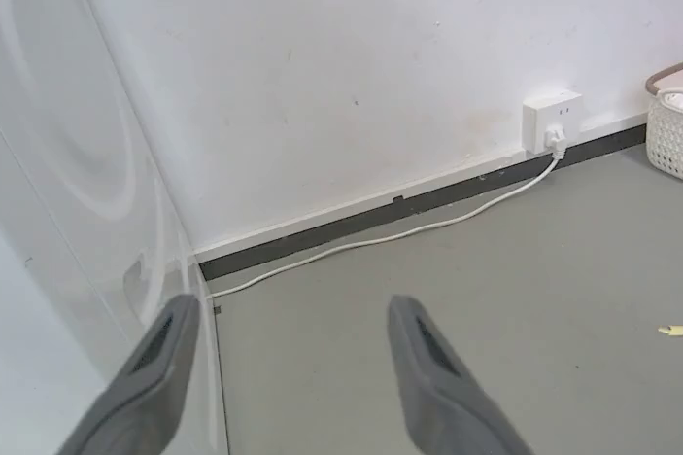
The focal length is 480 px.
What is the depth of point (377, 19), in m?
0.73
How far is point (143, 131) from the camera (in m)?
0.77
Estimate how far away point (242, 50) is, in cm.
72.7
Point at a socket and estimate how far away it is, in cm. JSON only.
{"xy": [556, 109], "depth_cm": 83.6}
